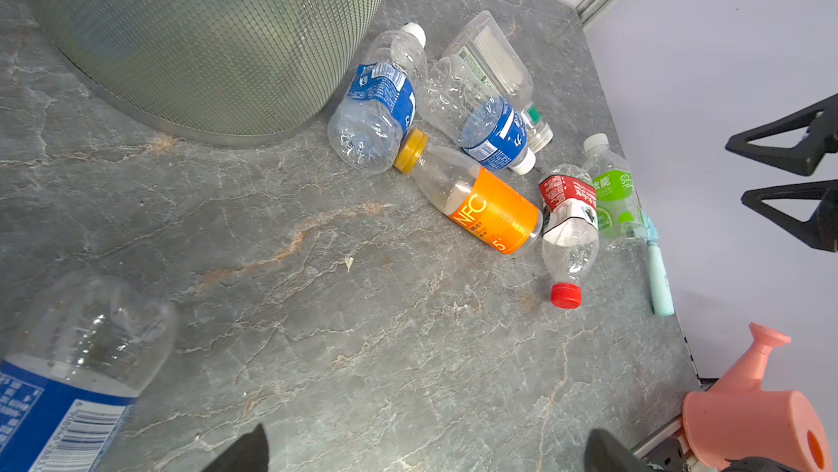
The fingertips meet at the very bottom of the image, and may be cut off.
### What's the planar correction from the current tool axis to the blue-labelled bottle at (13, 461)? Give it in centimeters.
Just 16.8 cm to the left and 4.8 cm down.

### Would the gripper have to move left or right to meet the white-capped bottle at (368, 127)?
Left!

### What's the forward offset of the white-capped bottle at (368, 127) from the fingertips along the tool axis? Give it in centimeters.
The white-capped bottle at (368, 127) is 23.4 cm ahead.

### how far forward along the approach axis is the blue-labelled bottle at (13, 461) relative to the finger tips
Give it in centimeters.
It's 3.4 cm.

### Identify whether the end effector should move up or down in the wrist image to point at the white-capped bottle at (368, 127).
Up.

